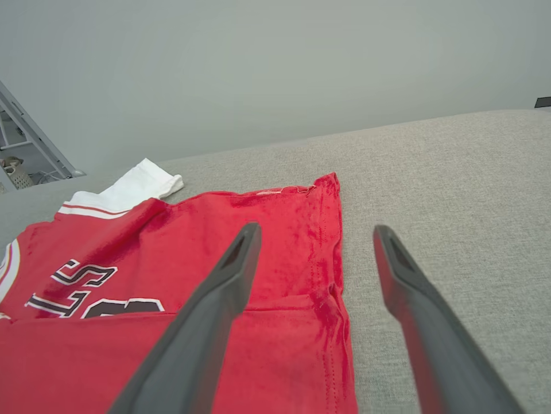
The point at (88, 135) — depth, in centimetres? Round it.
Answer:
Maybe 77 cm.
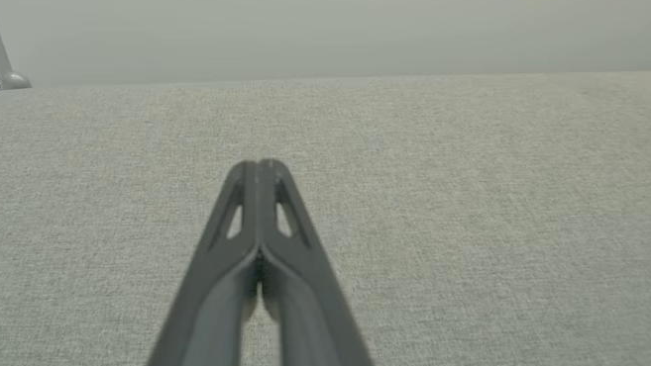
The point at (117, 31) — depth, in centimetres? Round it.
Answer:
Maybe 64 cm.
